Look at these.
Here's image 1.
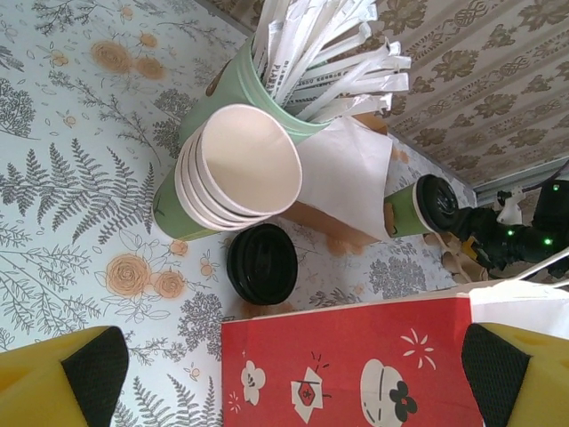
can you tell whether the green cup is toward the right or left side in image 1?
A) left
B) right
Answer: B) right
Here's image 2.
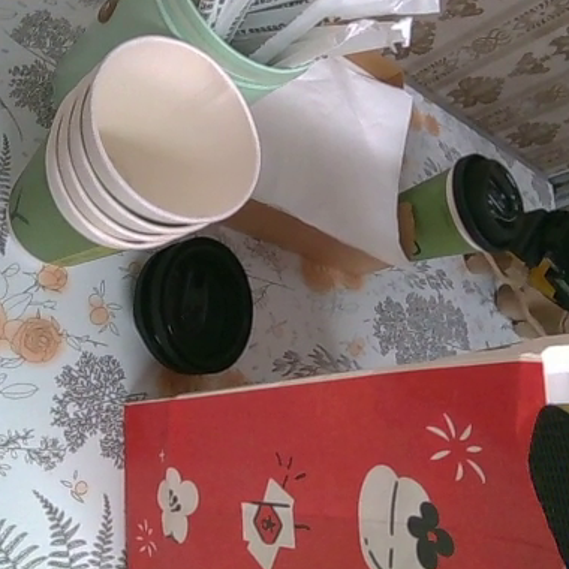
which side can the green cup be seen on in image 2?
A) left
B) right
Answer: B) right
